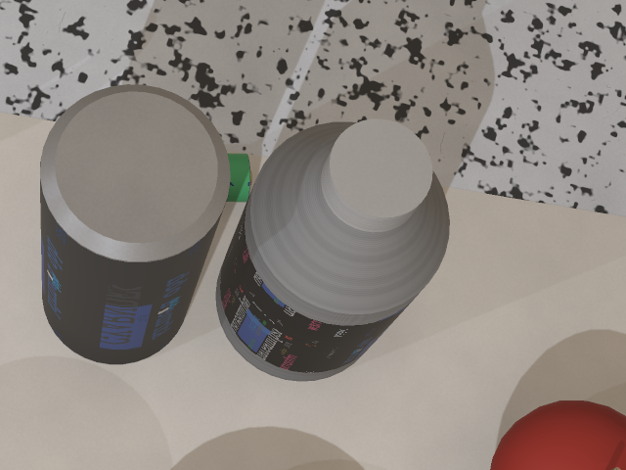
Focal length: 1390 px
The surface at column 321, row 311 lies at roughly 42.5 cm from the camera.
Along the camera's viewing axis, the surface at column 221, row 282 is 49.8 cm out.
In camera coordinates, the can located at column 127, row 218 has a depth of 37.9 cm.
